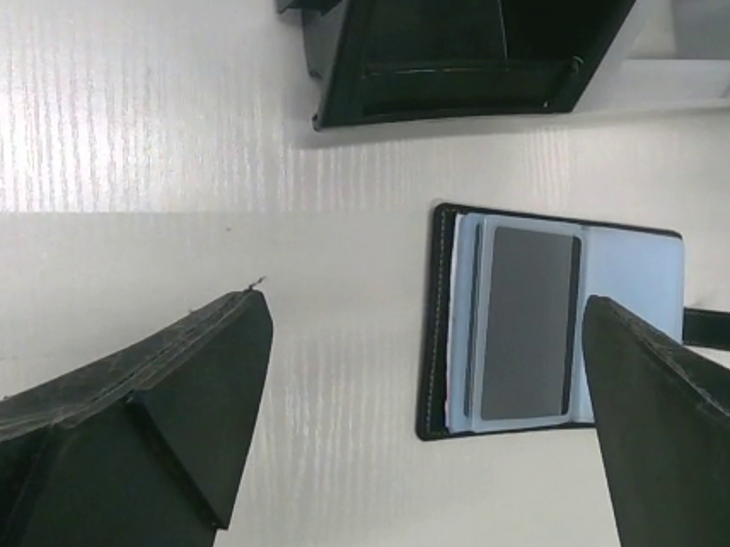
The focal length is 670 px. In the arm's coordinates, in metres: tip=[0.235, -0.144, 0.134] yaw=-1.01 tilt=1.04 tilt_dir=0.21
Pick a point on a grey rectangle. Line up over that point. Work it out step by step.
Grey rectangle: at (536, 266)
Going straight down, the gripper lands at: (268, 287)
Error right in the image: about 0.121 m
Error up in the image: about 0.009 m
Image right, in the arm's axes = (cos(yaw), sin(yaw)) = (cos(-1.01), sin(-1.01)) = (0.532, -0.847)
Image up, in the arm's axes = (-sin(yaw), cos(yaw)) = (0.847, 0.532)
Move = error right * image right + error up * image up = 0.121 * (0.532, -0.847) + 0.009 * (0.847, 0.532) = (0.072, -0.098) m
Target = tip + move = (0.235, -0.144) + (0.072, -0.098) = (0.307, -0.242) m
Length of the move = sqrt(0.072^2 + (-0.098)^2) = 0.122 m
Lined up before moving (within 0.02 m)? 0.122 >= 0.02, so no
